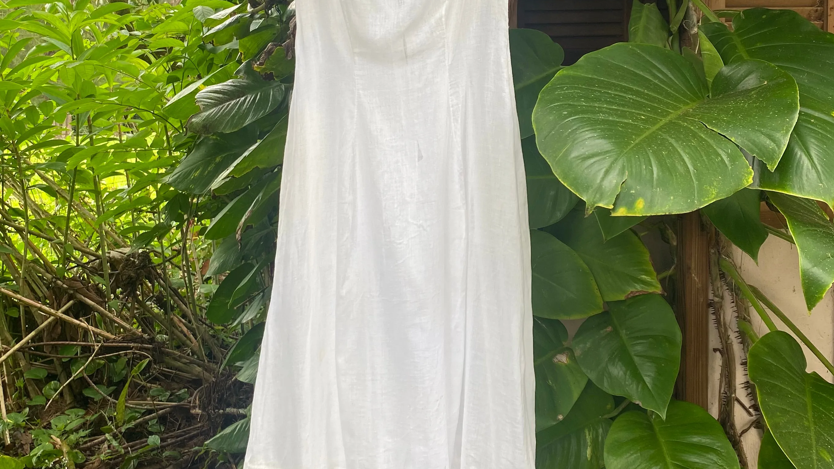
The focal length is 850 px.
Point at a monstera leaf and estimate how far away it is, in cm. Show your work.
Position in the image: (660, 127)
Edge pixels: (538, 132), (794, 122)
Span in pixels = √((794 - 538)² + (132 - 122)²) = 256 px
True span ≈ 37.5 cm
Depth = focal length × true span / span in pixels = 850 × 37.5 / 256 = 124.5 cm
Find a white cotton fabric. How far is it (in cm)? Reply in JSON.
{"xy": [397, 271], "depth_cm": 136.6}
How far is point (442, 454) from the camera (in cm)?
135.4
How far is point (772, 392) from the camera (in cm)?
143.5
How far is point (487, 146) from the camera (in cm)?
134.9
